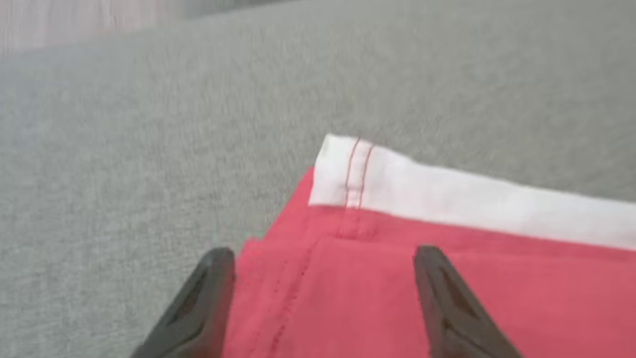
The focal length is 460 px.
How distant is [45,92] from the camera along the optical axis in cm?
20.7

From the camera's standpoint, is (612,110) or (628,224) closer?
(628,224)

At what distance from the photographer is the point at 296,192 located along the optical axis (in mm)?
161

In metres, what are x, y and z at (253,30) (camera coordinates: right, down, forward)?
(-0.031, -0.073, 0.231)

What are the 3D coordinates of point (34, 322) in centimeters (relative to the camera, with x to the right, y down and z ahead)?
(-8.8, 4.5, 13.7)

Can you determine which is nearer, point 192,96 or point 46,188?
point 46,188

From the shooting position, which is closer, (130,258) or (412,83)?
(130,258)

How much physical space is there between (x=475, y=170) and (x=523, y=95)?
0.157 ft

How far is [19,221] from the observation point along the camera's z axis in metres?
0.161

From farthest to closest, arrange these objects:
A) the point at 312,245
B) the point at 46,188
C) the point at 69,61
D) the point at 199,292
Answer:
the point at 69,61 → the point at 46,188 → the point at 312,245 → the point at 199,292

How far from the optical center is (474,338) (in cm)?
7.7

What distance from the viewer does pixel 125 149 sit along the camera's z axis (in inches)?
7.10

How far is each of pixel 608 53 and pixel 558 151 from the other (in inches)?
2.74

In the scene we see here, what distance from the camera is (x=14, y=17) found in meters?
0.847

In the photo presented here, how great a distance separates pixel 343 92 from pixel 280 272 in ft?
0.300

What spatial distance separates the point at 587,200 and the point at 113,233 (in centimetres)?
16.4

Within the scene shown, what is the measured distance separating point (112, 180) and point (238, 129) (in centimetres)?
5.1

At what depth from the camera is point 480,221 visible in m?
0.151

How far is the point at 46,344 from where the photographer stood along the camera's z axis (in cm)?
13.3

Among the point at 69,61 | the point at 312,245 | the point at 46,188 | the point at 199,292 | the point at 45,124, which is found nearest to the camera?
the point at 199,292

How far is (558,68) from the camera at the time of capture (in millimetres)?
198

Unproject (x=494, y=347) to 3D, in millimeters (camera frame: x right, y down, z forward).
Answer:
(30, 29, 74)

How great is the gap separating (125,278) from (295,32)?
0.141 metres
